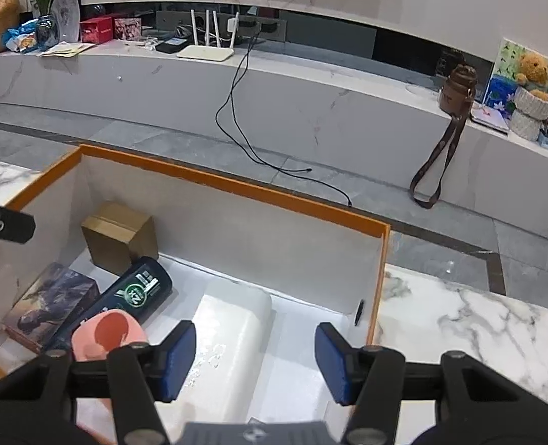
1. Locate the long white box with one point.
x=235, y=345
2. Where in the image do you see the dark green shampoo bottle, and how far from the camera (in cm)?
x=134, y=291, 30.1 centimeters
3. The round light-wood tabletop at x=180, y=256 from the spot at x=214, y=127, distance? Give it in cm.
Round light-wood tabletop not visible
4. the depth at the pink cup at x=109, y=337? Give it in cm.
23.1
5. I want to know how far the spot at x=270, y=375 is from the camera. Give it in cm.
28.9
